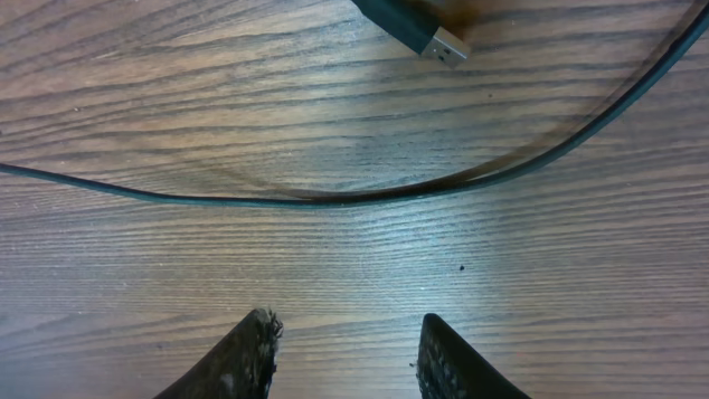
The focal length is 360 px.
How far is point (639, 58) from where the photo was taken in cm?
11.9

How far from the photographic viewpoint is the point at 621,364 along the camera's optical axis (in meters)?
0.20

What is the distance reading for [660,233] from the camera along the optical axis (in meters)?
0.15

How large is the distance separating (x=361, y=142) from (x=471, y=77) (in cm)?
4.9

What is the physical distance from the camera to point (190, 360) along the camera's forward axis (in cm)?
28.2

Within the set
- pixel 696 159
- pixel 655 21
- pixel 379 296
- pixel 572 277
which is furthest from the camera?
pixel 379 296

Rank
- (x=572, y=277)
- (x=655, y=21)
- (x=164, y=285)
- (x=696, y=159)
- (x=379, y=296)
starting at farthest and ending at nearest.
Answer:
(x=164, y=285) → (x=379, y=296) → (x=572, y=277) → (x=696, y=159) → (x=655, y=21)

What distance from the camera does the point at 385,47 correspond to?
0.430 ft

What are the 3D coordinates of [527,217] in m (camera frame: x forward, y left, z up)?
(0.159, -0.076, -0.008)

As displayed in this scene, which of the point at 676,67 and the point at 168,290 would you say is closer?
the point at 676,67

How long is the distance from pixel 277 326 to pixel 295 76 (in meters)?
0.16

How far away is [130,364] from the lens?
11.98 inches

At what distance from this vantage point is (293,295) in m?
0.22

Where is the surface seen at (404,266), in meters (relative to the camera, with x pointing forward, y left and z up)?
(0.188, -0.026, -0.035)

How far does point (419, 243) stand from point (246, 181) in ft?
0.29

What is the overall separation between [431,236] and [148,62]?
0.15 metres

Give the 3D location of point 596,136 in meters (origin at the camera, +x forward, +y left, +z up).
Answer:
(0.135, -0.090, 0.023)

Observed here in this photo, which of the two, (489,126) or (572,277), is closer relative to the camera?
(489,126)

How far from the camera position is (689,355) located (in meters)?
0.19

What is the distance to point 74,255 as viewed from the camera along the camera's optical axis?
0.23 metres

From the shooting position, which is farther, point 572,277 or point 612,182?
point 572,277

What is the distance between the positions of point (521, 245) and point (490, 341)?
0.237 ft

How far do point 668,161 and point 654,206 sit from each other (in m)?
0.02
